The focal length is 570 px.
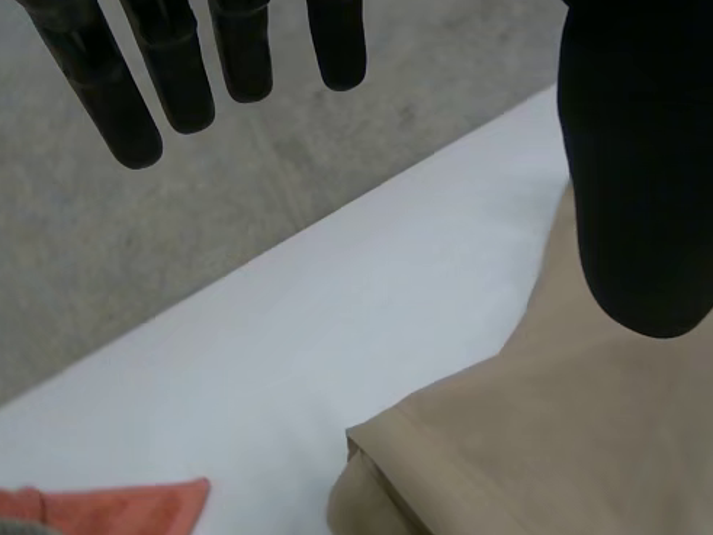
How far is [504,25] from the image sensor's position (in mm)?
859

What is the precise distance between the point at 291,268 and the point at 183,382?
0.20 m

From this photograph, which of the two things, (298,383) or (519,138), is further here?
(519,138)

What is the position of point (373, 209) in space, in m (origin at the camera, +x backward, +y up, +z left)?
(-0.773, 0.079, -0.023)

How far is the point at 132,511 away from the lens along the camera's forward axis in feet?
1.27

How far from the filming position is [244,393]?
553 millimetres

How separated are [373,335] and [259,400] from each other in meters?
0.13

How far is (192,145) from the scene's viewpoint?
2.291 feet

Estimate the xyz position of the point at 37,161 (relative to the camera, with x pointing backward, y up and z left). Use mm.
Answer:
(-630, 120, 361)

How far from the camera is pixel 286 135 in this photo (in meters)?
0.75

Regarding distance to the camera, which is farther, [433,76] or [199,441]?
[433,76]

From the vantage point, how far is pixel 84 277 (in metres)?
0.68

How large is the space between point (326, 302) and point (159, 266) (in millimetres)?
232

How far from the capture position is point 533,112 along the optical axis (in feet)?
2.77

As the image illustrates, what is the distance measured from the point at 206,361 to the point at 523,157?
1.514 feet

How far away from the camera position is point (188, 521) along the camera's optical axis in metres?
0.36

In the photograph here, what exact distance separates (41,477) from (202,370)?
175mm

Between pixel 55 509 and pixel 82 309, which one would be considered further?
pixel 82 309

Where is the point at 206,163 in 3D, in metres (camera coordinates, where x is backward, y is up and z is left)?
(-0.711, 0.132, 0.189)

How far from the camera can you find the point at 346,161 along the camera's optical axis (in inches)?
31.31

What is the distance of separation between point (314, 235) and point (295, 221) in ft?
0.13
